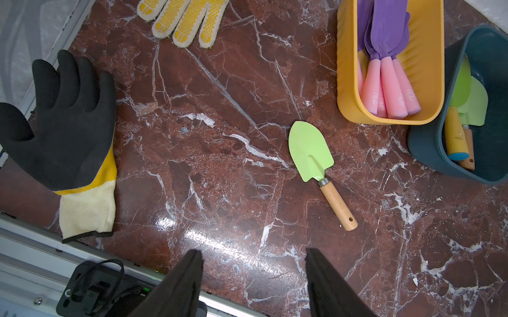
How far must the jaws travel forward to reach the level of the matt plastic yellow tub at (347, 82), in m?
0.247 m

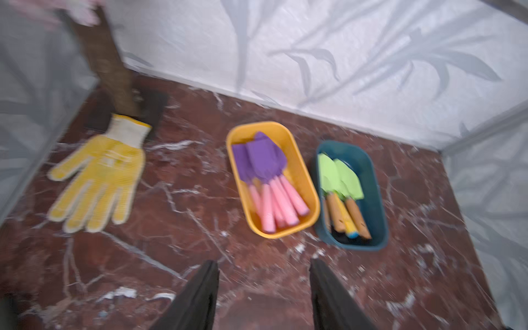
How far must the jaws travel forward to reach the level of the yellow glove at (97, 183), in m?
0.249 m

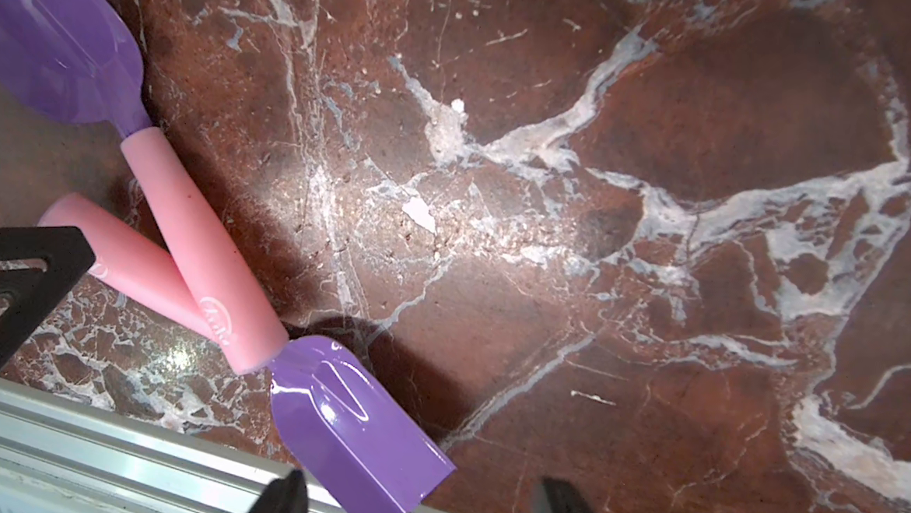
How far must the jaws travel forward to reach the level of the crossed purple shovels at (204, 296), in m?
0.111 m

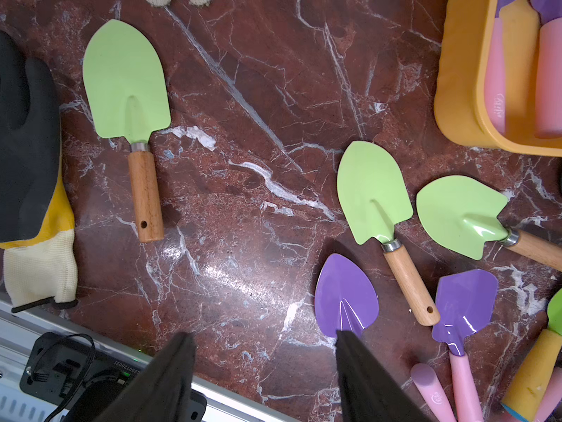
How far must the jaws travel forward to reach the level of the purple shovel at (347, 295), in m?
0.130 m

